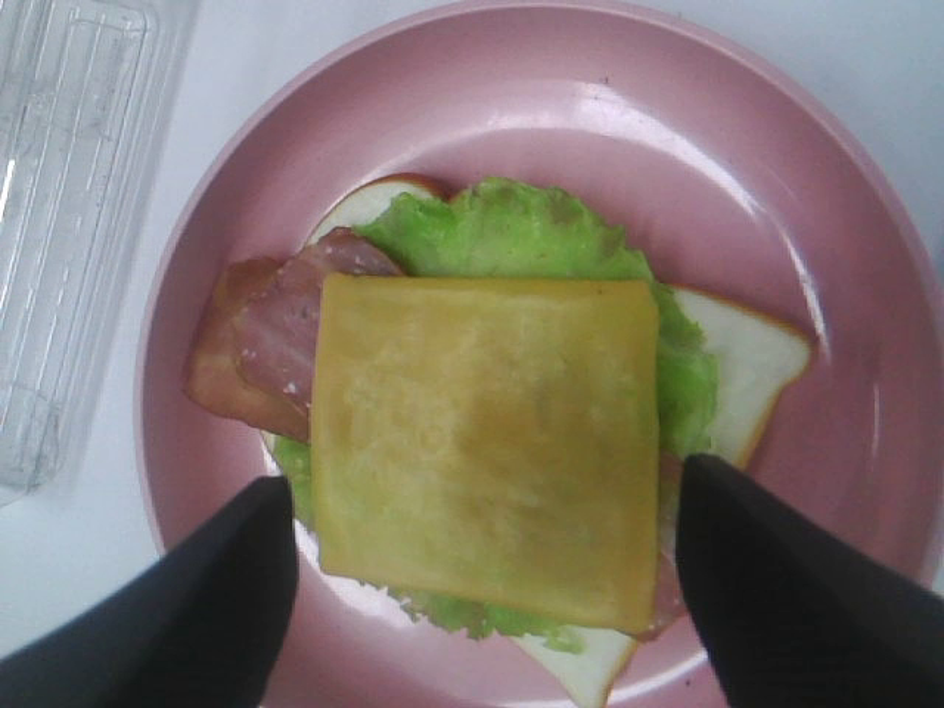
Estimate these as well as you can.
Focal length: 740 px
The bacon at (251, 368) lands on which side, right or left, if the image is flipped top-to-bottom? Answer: left
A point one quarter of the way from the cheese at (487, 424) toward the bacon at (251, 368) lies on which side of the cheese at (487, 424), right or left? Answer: left
